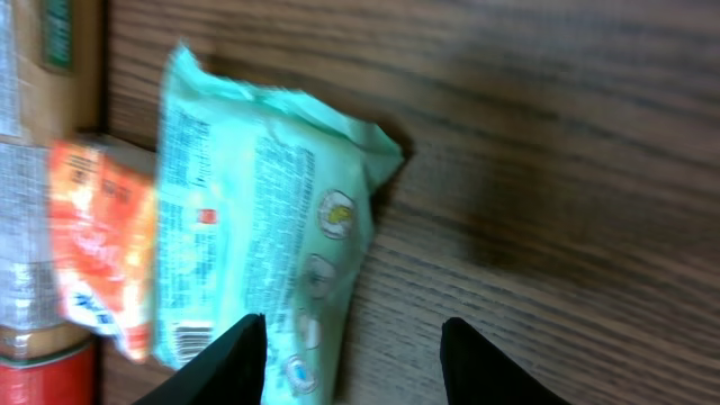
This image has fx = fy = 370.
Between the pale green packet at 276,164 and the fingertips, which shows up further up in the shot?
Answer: In the shot, the pale green packet at 276,164 appears further up.
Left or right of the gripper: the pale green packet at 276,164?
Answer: Left, I think.
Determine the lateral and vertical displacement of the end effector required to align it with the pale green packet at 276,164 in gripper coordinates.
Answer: It's 2.2 centimeters to the left and 3.9 centimeters up.
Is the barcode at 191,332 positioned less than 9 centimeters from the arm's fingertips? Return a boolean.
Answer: True
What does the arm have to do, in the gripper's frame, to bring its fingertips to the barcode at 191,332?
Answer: Measured from the fingertips in the tool frame, the barcode at 191,332 lies 6.0 centimeters to the left, 2.6 centimeters down and 2.7 centimeters forward.
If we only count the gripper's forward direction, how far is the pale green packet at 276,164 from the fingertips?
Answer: That'd be 2.1 centimeters.
